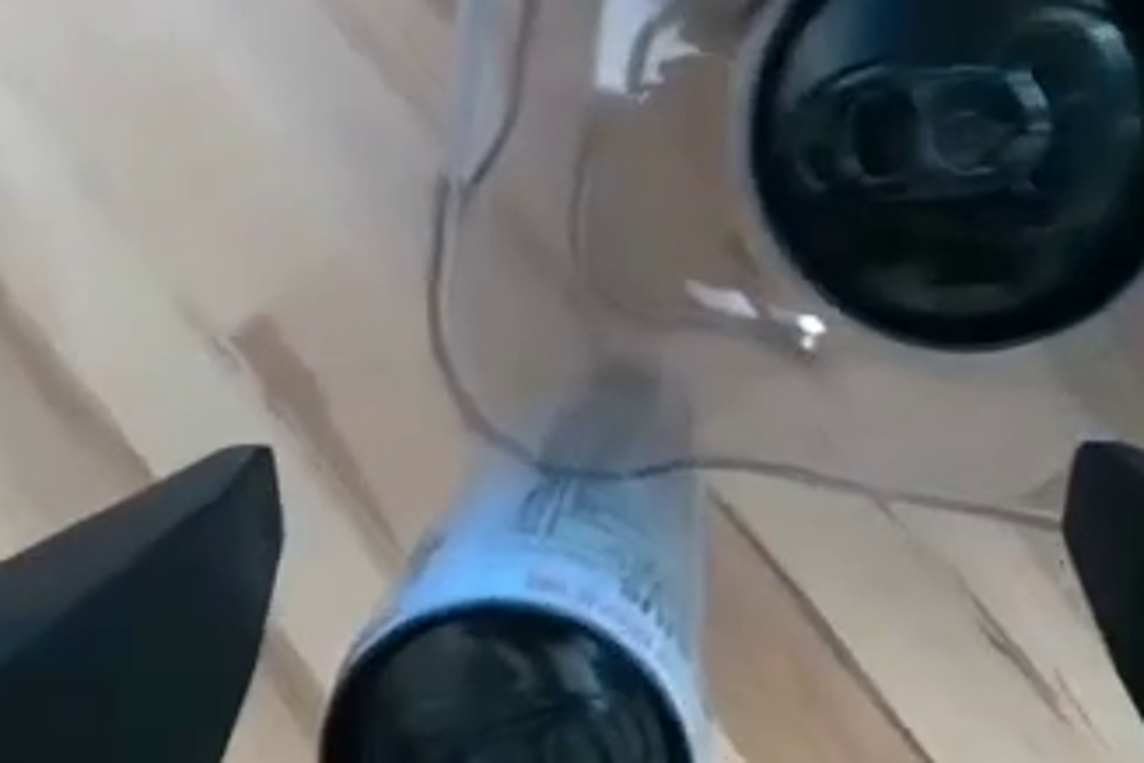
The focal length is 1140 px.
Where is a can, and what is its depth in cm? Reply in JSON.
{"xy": [516, 733], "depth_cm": 16.3}
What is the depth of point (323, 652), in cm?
33.3
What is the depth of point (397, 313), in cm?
31.4
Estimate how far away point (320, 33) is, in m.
0.303
